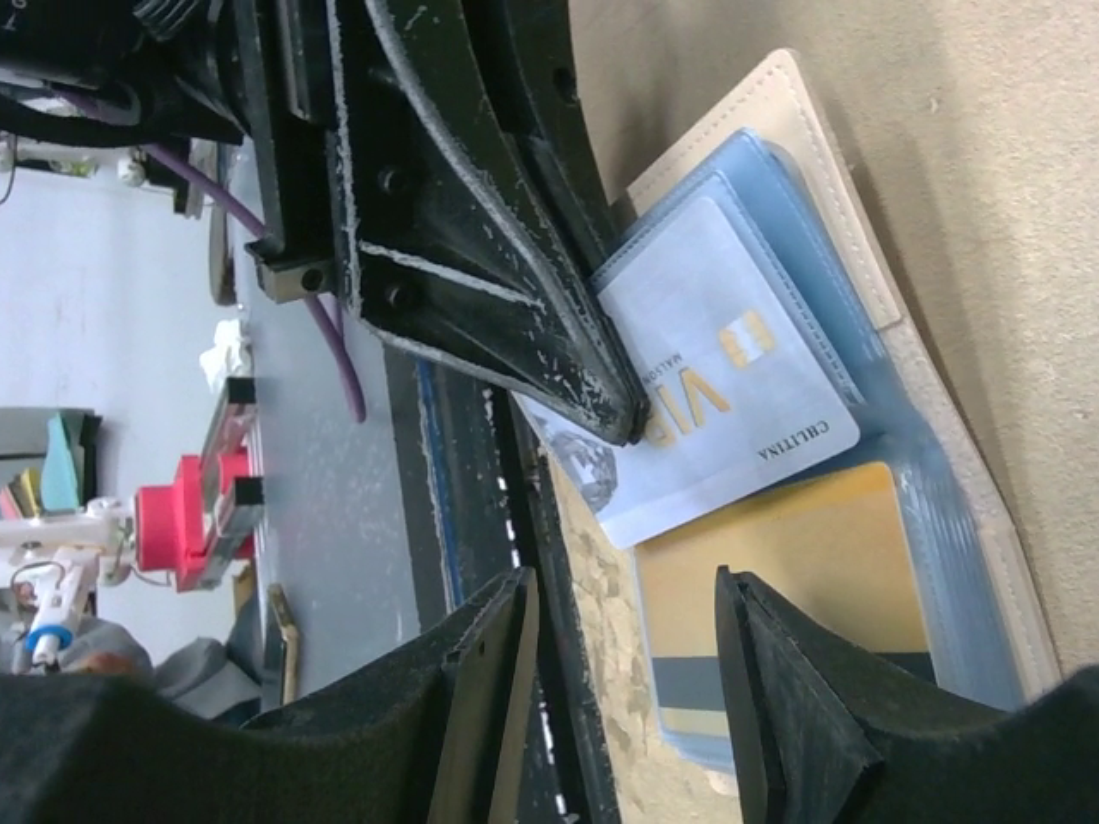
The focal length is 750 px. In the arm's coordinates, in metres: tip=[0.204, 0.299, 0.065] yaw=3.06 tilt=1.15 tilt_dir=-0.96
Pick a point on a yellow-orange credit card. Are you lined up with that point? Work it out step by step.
Yellow-orange credit card: pixel (789, 558)
Spot straight below the gripper: (813, 576)
Error right in the picture ≈ 0.006 m (measured in the arm's xy plane; from this camera angle, the point appears left of the landing spot)
Error up in the picture ≈ 0.007 m
Picture right, in the arm's axes = (cos(yaw), sin(yaw)) = (cos(3.06), sin(3.06)) = (-0.997, 0.082)
Picture up, in the arm's axes = (-sin(yaw), cos(yaw)) = (-0.082, -0.997)
Move = error right × picture right + error up × picture up = 0.006 × (-0.997, 0.082) + 0.007 × (-0.082, -0.997) = (-0.007, -0.006) m
Goal = tip + move = (0.204, 0.299) + (-0.007, -0.006) = (0.197, 0.293) m
Distance to move = √((-0.007)² + (-0.006)²) = 0.009 m
Lined up (within 0.02 m)? 0.009 < 0.02, so yes
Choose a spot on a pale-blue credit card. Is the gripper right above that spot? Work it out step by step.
Pale-blue credit card: pixel (720, 369)
Spot straight below the gripper: (813, 576)
Error right in the picture ≈ 0.010 m (measured in the arm's xy plane; from this camera angle, the point appears left of the landing spot)
Error up in the picture ≈ 0.046 m
Picture right, in the arm's axes = (cos(yaw), sin(yaw)) = (cos(3.06), sin(3.06)) = (-0.997, 0.082)
Picture up, in the arm's axes = (-sin(yaw), cos(yaw)) = (-0.082, -0.997)
Move = error right × picture right + error up × picture up = 0.010 × (-0.997, 0.082) + 0.046 × (-0.082, -0.997) = (-0.014, -0.045) m
Goal = tip + move = (0.204, 0.299) + (-0.014, -0.045) = (0.190, 0.254) m
Distance to move = √((-0.014)² + (-0.045)²) = 0.047 m
Lined up (within 0.02 m)? 0.047 ≥ 0.02, so no
